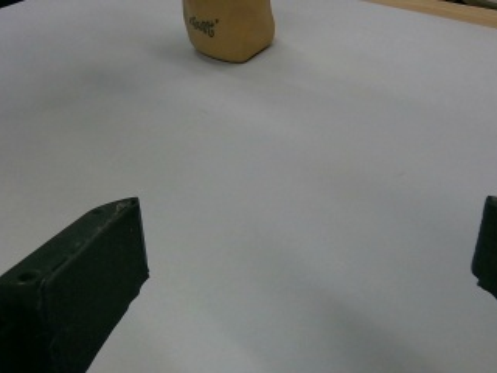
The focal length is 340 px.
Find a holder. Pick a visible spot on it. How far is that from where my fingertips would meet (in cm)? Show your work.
Where the fingertips would meet: pixel (304, 206), depth ≈ 11.2 cm
Holder: pixel (230, 28), depth ≈ 28.4 cm
Forward = object depth - fingertip depth = 28.4 - 11.2 = 17.2 cm
Right of the fingertips ≈ -4.8 cm
Down from the fingertips ≈ -13.9 cm
Straight-line distance = √(forward² + right² + down²) = √(17.2² + (-4.8)² + (-13.9)²) = 22.6 cm
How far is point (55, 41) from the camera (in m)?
0.384
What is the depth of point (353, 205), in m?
0.188
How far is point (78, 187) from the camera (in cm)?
21.7
